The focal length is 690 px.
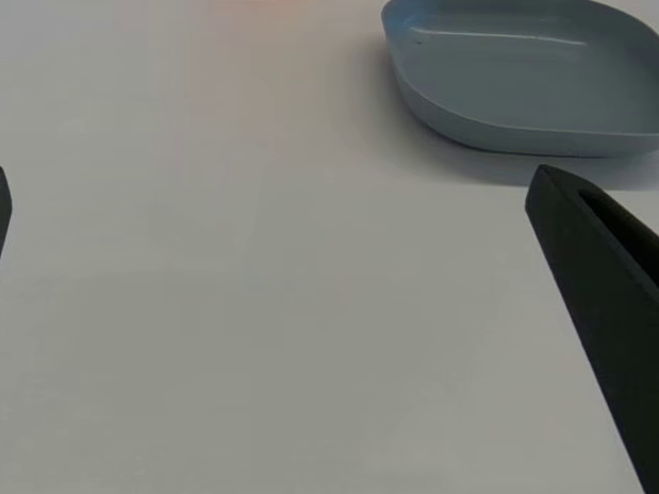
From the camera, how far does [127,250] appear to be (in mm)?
241

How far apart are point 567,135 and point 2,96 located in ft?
0.818

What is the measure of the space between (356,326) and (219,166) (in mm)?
97

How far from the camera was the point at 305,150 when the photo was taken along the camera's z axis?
29.7 cm

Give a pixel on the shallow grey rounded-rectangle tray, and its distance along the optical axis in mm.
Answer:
[540,75], 359 mm

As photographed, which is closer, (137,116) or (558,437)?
(558,437)

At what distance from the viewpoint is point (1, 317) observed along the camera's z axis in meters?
0.212

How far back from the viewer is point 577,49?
1.244 feet

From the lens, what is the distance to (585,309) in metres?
0.113

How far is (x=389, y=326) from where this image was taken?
0.230 meters

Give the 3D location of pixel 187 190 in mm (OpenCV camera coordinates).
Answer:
(-57, -23, 269)

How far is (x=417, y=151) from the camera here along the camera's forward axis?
1.002 ft

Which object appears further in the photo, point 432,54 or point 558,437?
point 432,54

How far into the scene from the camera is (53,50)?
0.338m

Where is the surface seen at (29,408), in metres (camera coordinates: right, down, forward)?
(-0.087, 0.047, 0.190)

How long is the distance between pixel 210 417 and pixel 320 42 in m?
0.240

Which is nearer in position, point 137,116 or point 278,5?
point 137,116

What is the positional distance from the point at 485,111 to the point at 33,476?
0.815 feet
